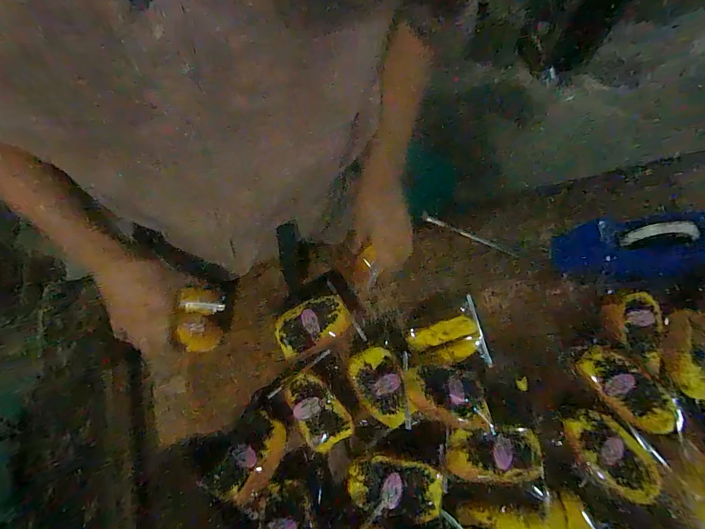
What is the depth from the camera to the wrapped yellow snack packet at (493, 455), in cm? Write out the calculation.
Edge pixels: (444, 459), (542, 453)
Physical span across the line of sight ≈ 12.7 cm
Span in pixels = √((542 − 444)² + (459 − 453)²) = 98 px
Focal length ≈ 350 px
Distance = focal length × physical span / span in pixels = 350 × 12.7 / 98 = 45.4 cm
